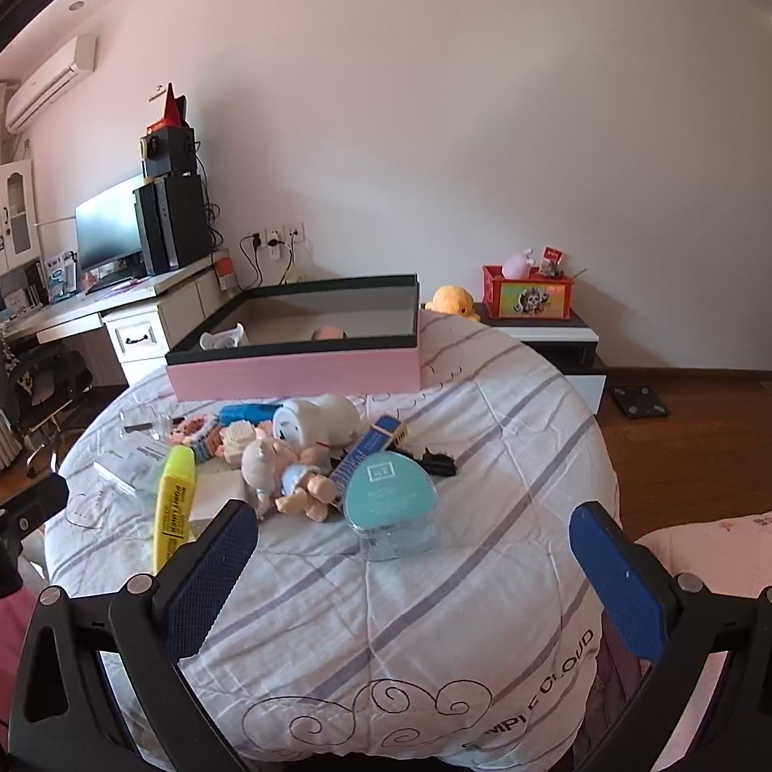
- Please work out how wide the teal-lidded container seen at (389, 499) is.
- approximately 5.1 centimetres
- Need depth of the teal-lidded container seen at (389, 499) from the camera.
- approximately 20.0 centimetres
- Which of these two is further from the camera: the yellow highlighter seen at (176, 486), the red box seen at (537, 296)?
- the red box
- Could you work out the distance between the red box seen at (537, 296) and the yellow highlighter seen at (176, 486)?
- approximately 132.6 centimetres
